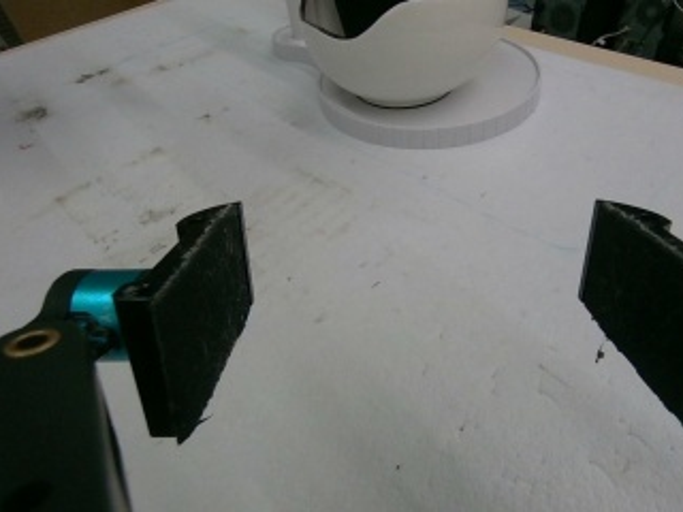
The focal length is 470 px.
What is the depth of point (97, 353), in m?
0.075
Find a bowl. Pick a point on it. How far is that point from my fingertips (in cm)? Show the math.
Where the fingertips would meet: pixel (416, 282), depth: about 11.2 cm
Bowl: pixel (398, 58), depth: about 26.8 cm
Forward = object depth - fingertip depth = 26.8 - 11.2 = 15.6 cm
Right of the fingertips: about 0.2 cm
Down from the fingertips: about -12.0 cm
Total distance = sqrt(forward^2 + right^2 + down^2) = sqrt(15.6^2 + 0.2^2 + (-12.0)^2) = 19.7 cm
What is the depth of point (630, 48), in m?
1.460
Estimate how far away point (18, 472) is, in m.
0.048
